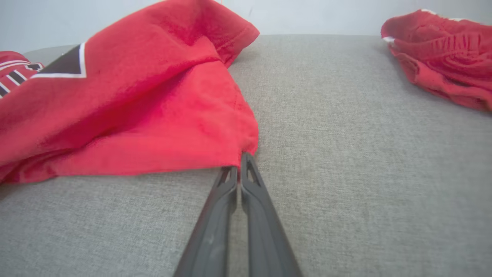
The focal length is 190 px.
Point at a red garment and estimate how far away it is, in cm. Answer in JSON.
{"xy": [133, 108], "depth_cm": 14.1}
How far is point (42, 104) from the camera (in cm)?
11.3
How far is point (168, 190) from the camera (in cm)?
12.5
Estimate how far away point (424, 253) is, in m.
0.092
